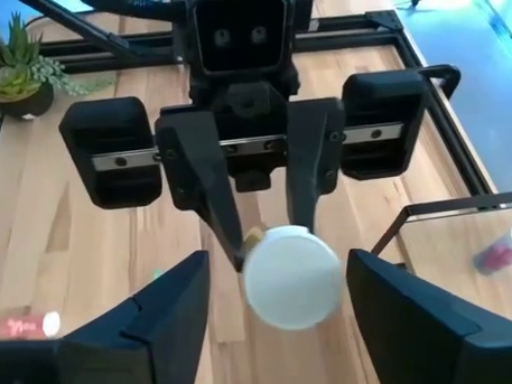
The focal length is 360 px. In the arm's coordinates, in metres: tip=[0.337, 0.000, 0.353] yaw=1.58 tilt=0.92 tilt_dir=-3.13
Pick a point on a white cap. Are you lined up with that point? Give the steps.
White cap: at (291, 264)
Going straight down, the gripper lands at: (285, 263)
Gap right in the image: about 0.000 m
Gap up in the image: about -0.005 m
Image right, in the arm's axes = (cos(yaw), sin(yaw)) = (cos(1.58), sin(1.58)) = (-0.009, 1.000)
Image up, in the arm's axes = (-sin(yaw), cos(yaw)) = (-1.000, -0.009)
Move = gap right * image right + gap up * image up = 0.000 * (-0.009, 1.000) + (-0.005) * (-1.000, -0.009) = (0.005, 0.000) m
Goal = tip + move = (0.337, 0.000) + (0.005, 0.000) = (0.342, 0.000) m
Distance to move = sqrt(0.005^2 + 0.000^2) = 0.005 m
Lined up (within 0.02 m)? 0.005 < 0.02, so yes
